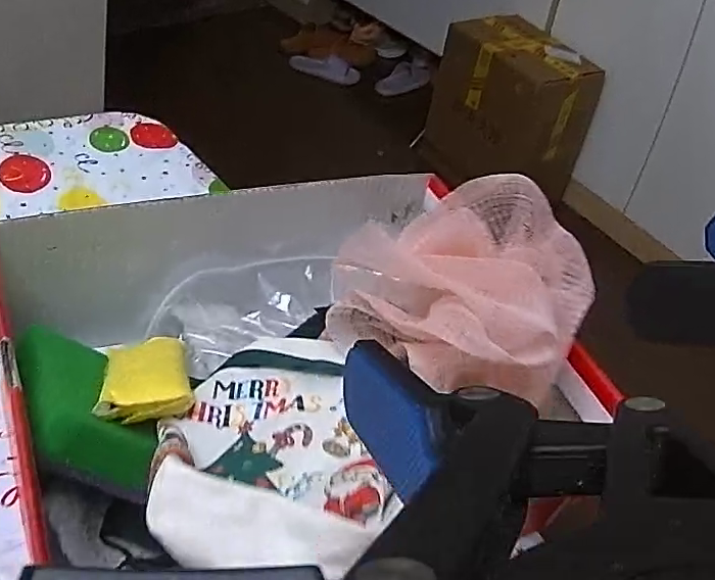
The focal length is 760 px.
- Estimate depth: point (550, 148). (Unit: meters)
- That's 1.923 meters.
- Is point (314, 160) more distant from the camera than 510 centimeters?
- no
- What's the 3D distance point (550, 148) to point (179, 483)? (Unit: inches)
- About 71.4 inches.
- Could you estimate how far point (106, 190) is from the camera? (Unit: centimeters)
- Roughly 58.3 centimeters from the viewpoint.
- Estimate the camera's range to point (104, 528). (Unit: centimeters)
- Point (104, 528) sits about 33.6 centimeters away.
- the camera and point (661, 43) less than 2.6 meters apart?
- yes
